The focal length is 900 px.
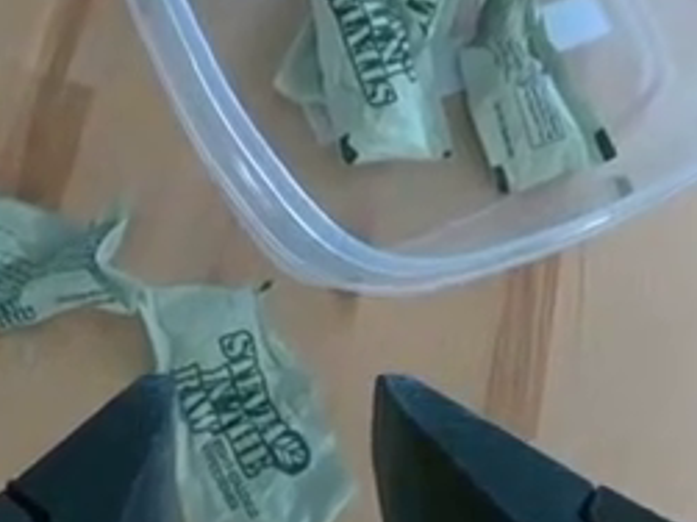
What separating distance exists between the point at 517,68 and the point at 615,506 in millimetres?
143

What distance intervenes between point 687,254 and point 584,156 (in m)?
0.035

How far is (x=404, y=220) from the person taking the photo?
198 mm

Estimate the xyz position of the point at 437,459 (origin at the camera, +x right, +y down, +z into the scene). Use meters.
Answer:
(0.008, 0.019, 0.088)

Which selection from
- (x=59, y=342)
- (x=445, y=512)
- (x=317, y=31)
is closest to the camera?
(x=445, y=512)

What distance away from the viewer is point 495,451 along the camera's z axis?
0.088 metres

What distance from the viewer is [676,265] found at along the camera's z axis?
0.220 metres

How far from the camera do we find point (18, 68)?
7.00 inches

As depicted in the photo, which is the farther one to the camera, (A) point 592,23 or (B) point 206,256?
(A) point 592,23

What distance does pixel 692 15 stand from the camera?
240 millimetres

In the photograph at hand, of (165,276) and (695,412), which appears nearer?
(165,276)

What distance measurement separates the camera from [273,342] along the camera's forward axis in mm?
177

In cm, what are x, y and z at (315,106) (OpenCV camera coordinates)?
(-0.8, -3.3, 19.5)

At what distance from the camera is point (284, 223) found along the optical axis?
0.142 metres

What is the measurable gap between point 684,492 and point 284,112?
11.8cm

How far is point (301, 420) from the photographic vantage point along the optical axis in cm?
17.5

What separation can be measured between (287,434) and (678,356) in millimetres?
95
